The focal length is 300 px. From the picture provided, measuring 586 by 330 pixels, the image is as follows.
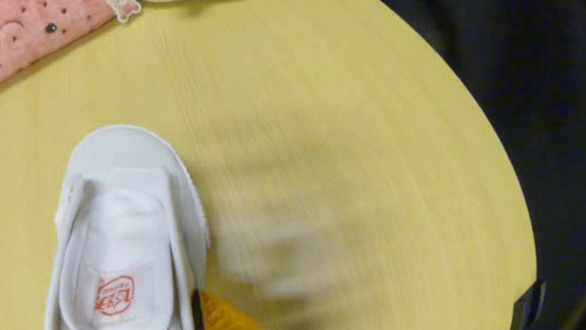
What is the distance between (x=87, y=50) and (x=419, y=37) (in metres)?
0.440

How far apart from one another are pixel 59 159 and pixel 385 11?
46.3cm

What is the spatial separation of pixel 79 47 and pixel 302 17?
295 mm

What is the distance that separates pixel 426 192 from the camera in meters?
0.245

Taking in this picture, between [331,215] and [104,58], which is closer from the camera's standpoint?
[331,215]

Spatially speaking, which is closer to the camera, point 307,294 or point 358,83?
point 307,294

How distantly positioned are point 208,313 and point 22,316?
8.99 inches

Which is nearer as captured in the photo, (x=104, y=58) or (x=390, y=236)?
(x=390, y=236)

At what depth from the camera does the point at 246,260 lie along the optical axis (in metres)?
0.208

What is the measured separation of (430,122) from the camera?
0.276 m

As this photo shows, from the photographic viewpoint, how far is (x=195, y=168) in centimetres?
23.3

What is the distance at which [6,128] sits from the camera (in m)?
0.226

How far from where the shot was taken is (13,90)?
0.809 feet

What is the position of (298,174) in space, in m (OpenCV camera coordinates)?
(0.005, 0.008, 0.240)

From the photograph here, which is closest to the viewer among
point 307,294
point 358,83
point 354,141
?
point 307,294

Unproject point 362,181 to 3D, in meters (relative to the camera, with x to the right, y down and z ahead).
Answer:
(0.059, 0.015, 0.243)

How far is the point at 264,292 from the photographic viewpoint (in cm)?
19.9

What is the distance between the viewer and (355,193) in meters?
0.238

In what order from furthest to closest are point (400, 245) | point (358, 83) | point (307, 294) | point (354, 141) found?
point (358, 83), point (354, 141), point (400, 245), point (307, 294)

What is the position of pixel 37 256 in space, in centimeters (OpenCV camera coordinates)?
(-22.4, 10.2, 18.0)

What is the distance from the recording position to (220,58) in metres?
0.286

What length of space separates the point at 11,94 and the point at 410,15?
944mm

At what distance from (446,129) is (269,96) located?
18.9cm
